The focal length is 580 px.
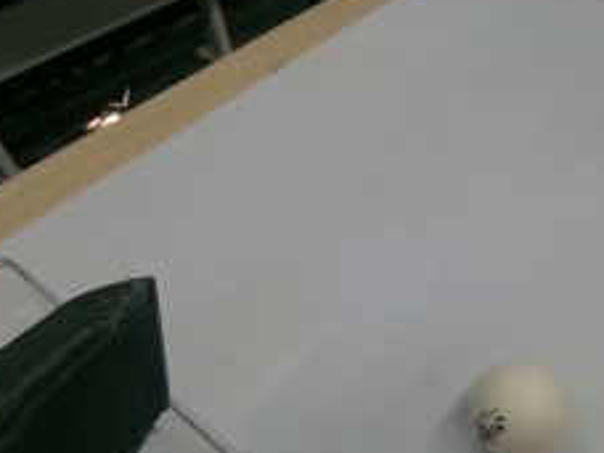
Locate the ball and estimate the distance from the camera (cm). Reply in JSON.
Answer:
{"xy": [517, 414], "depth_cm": 20.6}

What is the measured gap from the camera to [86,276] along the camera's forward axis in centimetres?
36.6

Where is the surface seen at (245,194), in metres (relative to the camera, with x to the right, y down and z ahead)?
(-0.036, -0.021, 0.396)

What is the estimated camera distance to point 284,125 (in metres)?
0.45

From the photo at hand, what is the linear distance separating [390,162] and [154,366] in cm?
32.8

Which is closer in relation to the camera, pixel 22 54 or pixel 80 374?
pixel 80 374

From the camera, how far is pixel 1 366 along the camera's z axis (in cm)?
6.7

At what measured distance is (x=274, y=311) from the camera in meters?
0.32

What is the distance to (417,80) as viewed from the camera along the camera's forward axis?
46.7 cm

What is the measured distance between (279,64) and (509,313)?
37.8cm

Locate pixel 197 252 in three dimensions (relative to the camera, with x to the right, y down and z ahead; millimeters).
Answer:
(-61, 17, 362)

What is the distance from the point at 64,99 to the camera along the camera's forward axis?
190.2cm

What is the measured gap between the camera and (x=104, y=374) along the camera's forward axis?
2.89 inches

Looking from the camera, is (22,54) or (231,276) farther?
(22,54)

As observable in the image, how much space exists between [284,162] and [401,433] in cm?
22.2

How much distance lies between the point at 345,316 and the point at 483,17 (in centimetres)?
35.4

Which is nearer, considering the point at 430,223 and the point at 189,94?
the point at 430,223

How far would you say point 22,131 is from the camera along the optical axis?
181.2 centimetres
